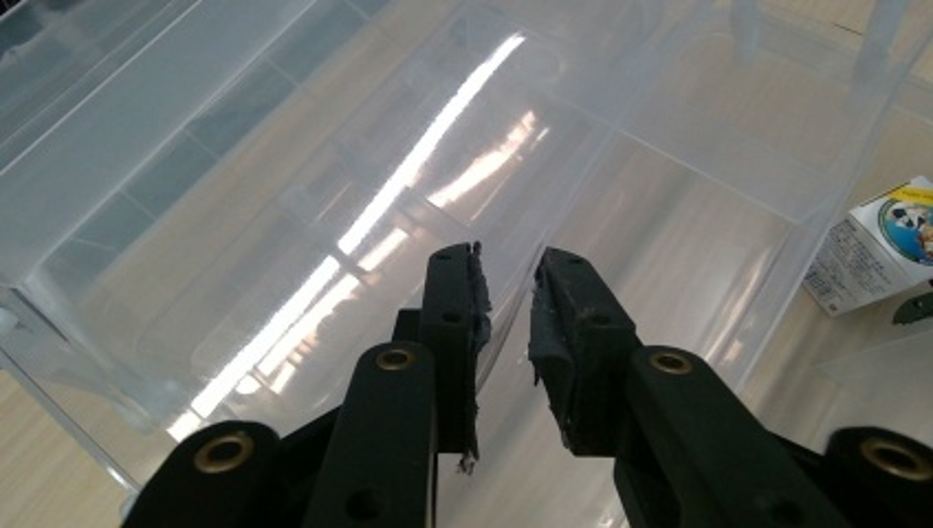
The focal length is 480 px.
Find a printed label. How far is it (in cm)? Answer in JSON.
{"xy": [874, 249], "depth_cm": 23.6}
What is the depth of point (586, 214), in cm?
32.8
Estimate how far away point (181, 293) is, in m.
0.329
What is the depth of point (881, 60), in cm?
35.3
